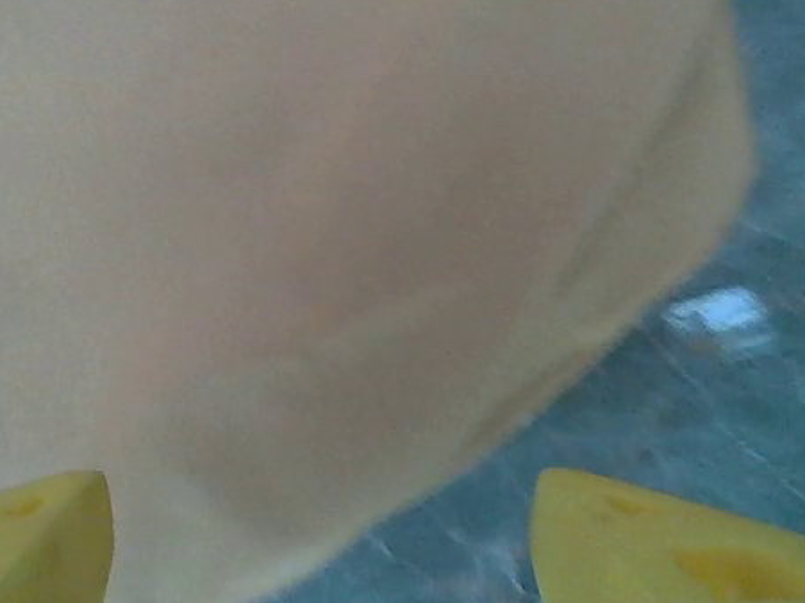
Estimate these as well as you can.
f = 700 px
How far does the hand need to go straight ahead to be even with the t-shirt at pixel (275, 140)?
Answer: The t-shirt at pixel (275, 140) is 4.8 cm ahead.
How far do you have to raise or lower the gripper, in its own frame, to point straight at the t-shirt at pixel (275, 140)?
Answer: Move the gripper 3.5 cm up.
